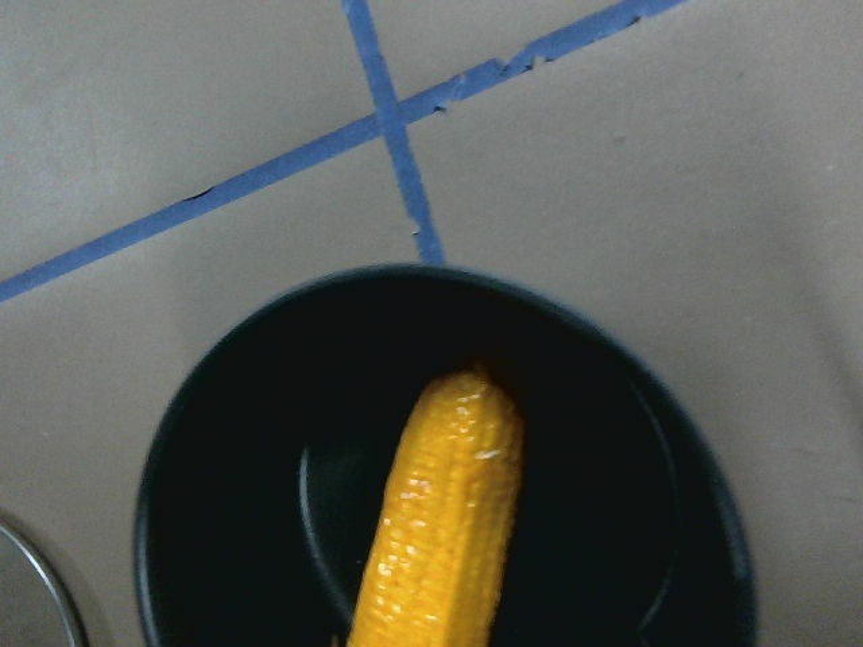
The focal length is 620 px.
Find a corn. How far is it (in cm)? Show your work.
Position in the image: (433, 578)
Edge pixels: (385, 501), (510, 530)
Apparent span = sqrt((510 - 385)^2 + (530 - 501)^2) = 128 px
True span ≈ 4.4 cm
Distance from the camera = focal length * true span / apparent span = 620 * 4.4 / 128 = 21.3 cm
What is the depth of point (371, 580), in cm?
21.2
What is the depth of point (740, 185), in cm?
21.6
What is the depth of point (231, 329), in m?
0.28
